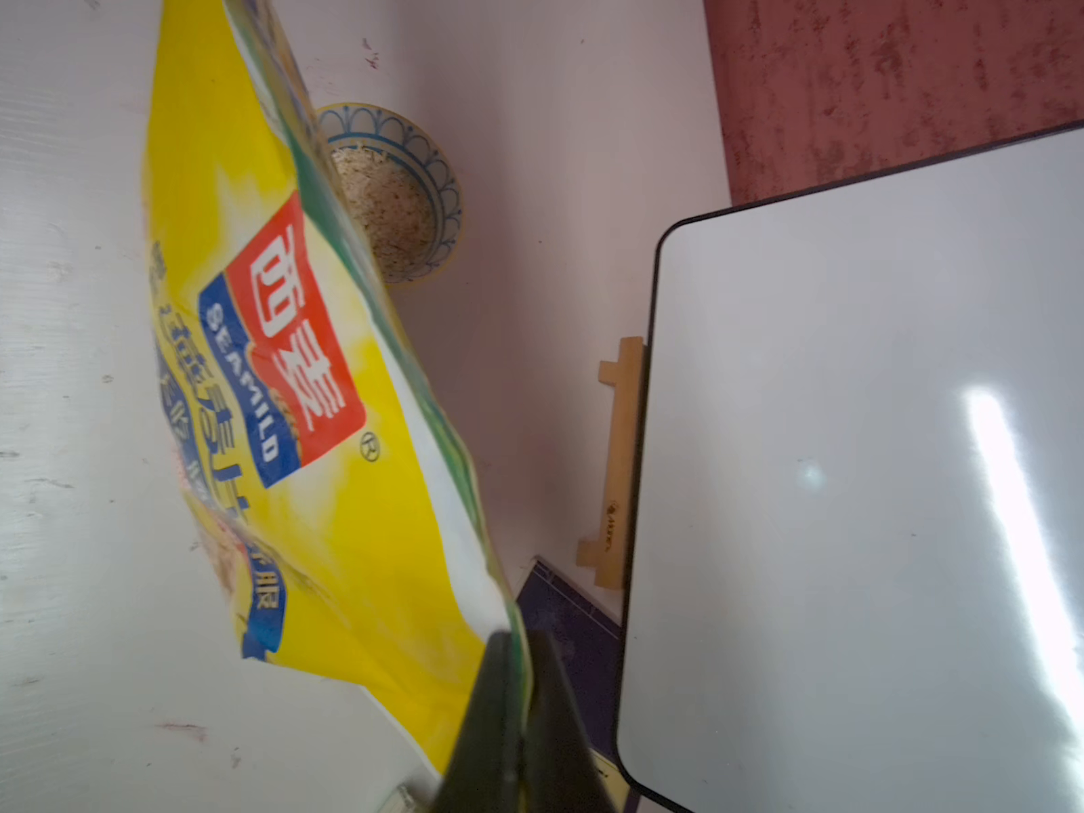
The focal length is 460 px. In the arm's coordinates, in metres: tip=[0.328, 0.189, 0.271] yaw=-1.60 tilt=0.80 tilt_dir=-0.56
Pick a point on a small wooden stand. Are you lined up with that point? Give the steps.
Small wooden stand: at (601, 551)
Going straight down, the gripper lands at: (518, 658)
Error right in the picture ≈ 0.179 m
Error up in the picture ≈ -0.007 m, after correcting for the viewing angle (in raw pixels, the point is above the landing spot)
Picture right, in the arm's axes = (cos(yaw), sin(yaw)) = (cos(-1.60), sin(-1.60)) = (-0.029, -1.000)
Picture up, in the arm's axes = (-sin(yaw), cos(yaw)) = (1.000, -0.029)
Move = error right × picture right + error up × picture up = 0.179 × (-0.029, -1.000) + (-0.007) × (1.000, -0.029) = (-0.012, -0.179) m
Target = tip + move = (0.328, 0.189) + (-0.012, -0.179) = (0.316, 0.010) m
Length of the move = √((-0.012)² + (-0.179)²) = 0.179 m
Lined up (within 0.02 m)? 0.179 ≥ 0.02, so no
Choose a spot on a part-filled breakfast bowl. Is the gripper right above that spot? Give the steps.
Part-filled breakfast bowl: at (398, 179)
Going straight down, the gripper lands at: (518, 658)
Error right in the picture ≈ 0.010 m, after correcting for the viewing angle (in raw pixels, the point is left of the landing spot)
Error up in the picture ≈ 0.244 m
Picture right, in the arm's axes = (cos(yaw), sin(yaw)) = (cos(-1.60), sin(-1.60)) = (-0.029, -1.000)
Picture up, in the arm's axes = (-sin(yaw), cos(yaw)) = (1.000, -0.029)
Move = error right × picture right + error up × picture up = 0.010 × (-0.029, -1.000) + 0.244 × (1.000, -0.029) = (0.244, -0.017) m
Target = tip + move = (0.328, 0.189) + (0.244, -0.017) = (0.572, 0.172) m
Length of the move = √(0.244² + (-0.017)²) = 0.245 m
Lined up (within 0.02 m)? 0.245 ≥ 0.02, so no
